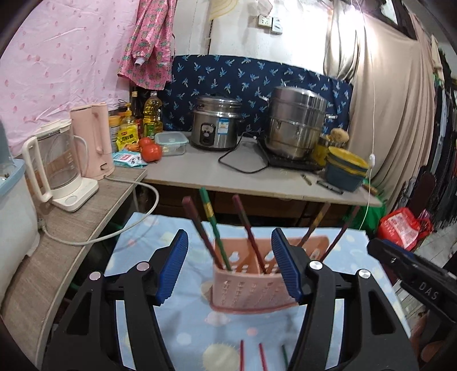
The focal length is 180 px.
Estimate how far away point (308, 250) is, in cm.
26.9
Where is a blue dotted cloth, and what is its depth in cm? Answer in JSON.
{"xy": [186, 322], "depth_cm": 23.1}
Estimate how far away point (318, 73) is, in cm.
84.9
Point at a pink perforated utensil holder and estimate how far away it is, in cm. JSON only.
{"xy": [248, 280], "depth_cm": 19.7}
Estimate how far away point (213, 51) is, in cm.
90.2
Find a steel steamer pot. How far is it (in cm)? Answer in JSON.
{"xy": [297, 121], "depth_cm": 67.3}
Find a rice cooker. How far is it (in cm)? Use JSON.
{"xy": [216, 125], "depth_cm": 77.4}
